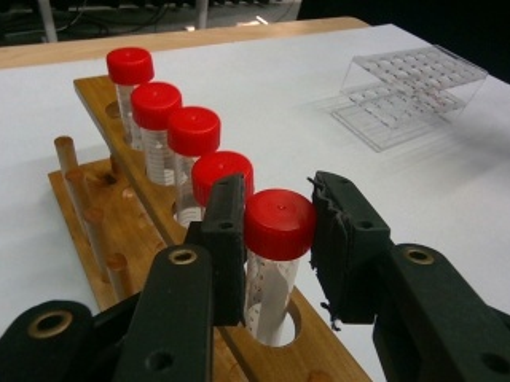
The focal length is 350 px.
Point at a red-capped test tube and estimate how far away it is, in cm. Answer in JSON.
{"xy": [128, 59], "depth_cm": 15.8}
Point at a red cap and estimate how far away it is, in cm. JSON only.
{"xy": [278, 210], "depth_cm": 9.3}
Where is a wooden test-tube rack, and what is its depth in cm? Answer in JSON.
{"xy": [131, 226], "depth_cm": 23.6}
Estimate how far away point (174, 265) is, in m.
0.066
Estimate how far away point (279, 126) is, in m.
0.379
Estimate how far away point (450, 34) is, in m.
1.097
